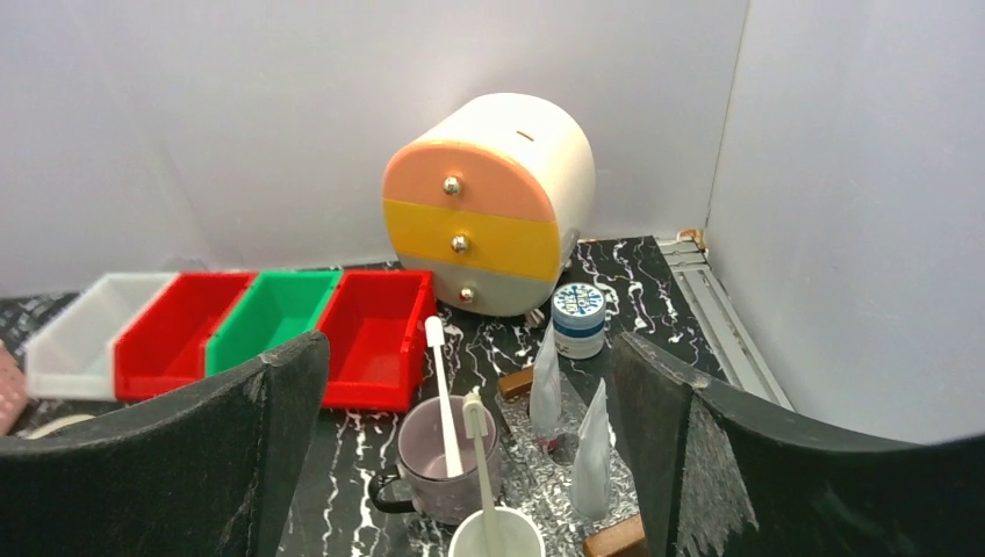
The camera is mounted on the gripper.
### Need the farther of the silvery tray and the blue-lidded jar from the camera. Answer in a sentence.
Given the silvery tray and the blue-lidded jar, the farther one from the lens is the blue-lidded jar.

### Length of the blue-lidded jar (longest side) (millimetres)? Answer in a sentence.
The longest measurement of the blue-lidded jar is around 92 mm.

### open gripper how much for the blue-lidded jar (millimetres)? Answer in a sentence.
The width across the blue-lidded jar works out to 61 mm.

